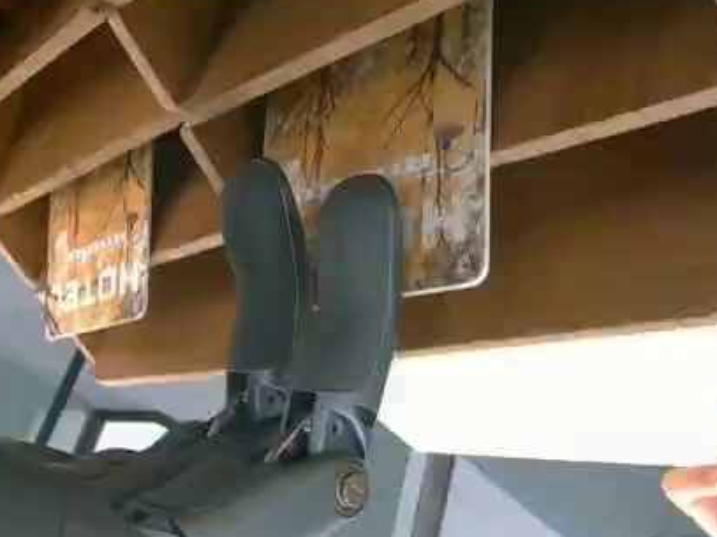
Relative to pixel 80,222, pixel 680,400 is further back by 242 mm.
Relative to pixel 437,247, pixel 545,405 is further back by 372 mm.
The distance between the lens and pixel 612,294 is 138 mm.
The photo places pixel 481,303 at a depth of 154 mm.
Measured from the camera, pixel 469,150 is 136 mm away.
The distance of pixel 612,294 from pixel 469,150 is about 36 mm.
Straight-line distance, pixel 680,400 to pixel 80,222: 370 mm.
